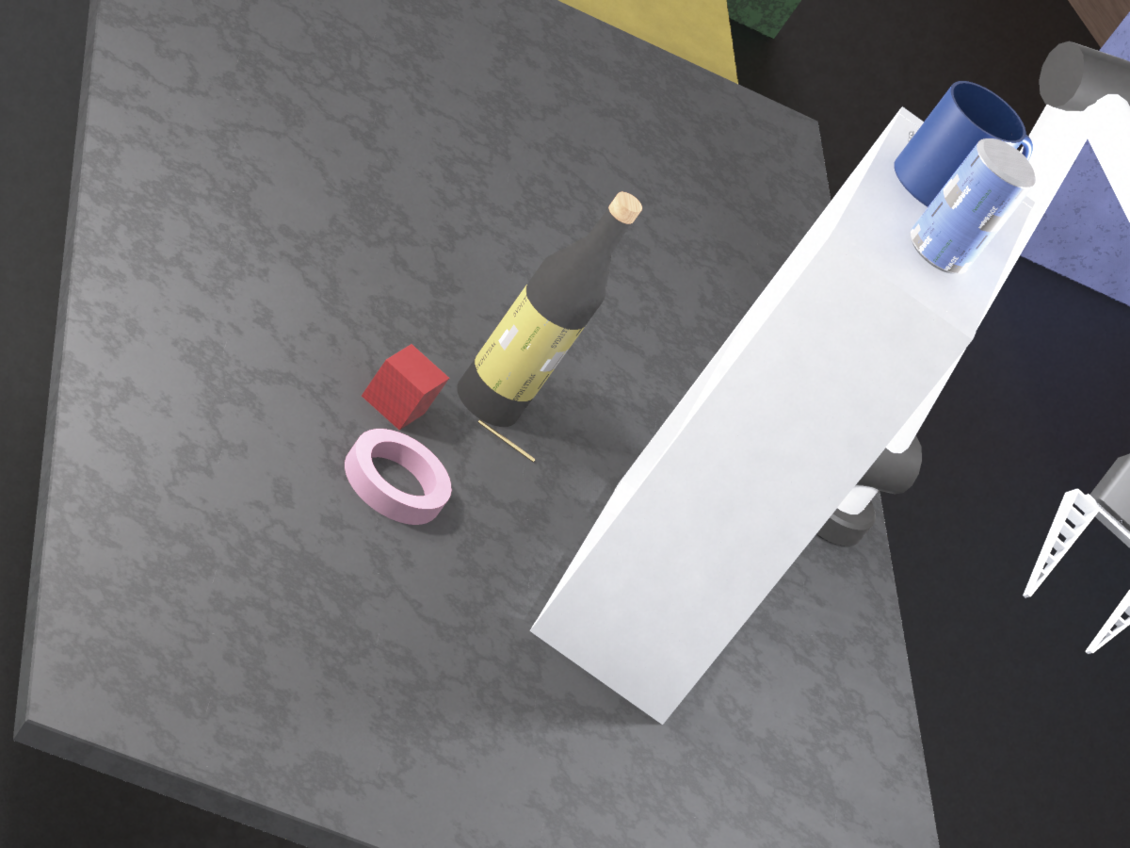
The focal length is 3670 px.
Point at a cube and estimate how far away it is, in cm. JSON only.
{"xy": [405, 386], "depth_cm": 382.0}
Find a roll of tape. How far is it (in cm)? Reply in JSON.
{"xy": [387, 494], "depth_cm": 370.9}
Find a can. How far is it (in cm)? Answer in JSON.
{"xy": [973, 205], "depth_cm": 343.5}
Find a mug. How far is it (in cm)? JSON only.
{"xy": [956, 138], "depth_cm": 351.9}
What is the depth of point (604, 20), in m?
4.976
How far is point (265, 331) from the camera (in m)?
3.842
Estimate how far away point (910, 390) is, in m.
3.460
